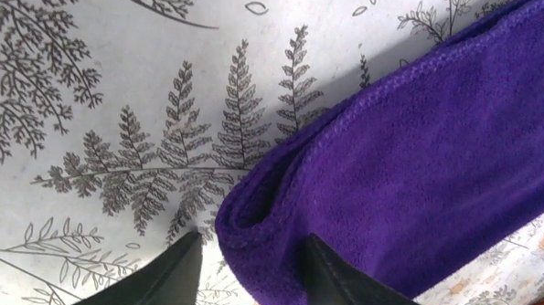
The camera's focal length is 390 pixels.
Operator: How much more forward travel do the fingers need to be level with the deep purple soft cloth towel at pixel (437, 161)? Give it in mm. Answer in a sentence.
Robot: Ignoring sideways offset, the deep purple soft cloth towel at pixel (437, 161) is ahead of the fingertips along the gripper's pointing direction by 40 millimetres.
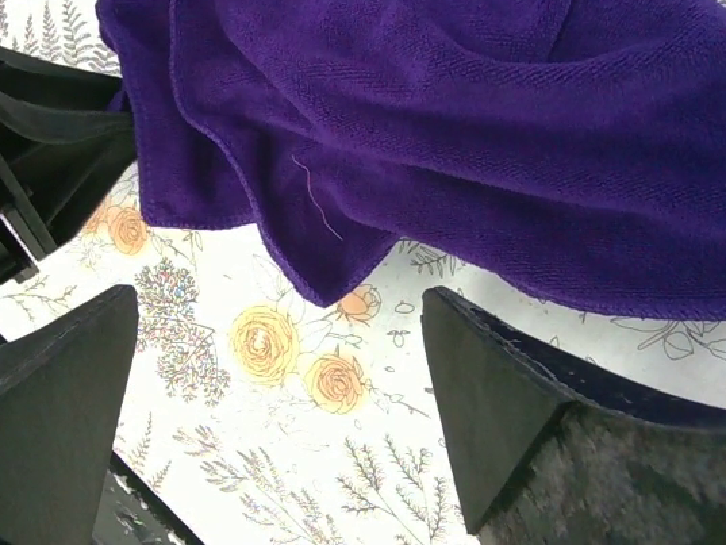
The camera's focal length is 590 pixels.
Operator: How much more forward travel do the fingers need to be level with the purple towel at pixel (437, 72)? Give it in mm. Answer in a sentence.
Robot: Ignoring sideways offset, the purple towel at pixel (437, 72) is ahead of the fingertips along the gripper's pointing direction by 88 millimetres.
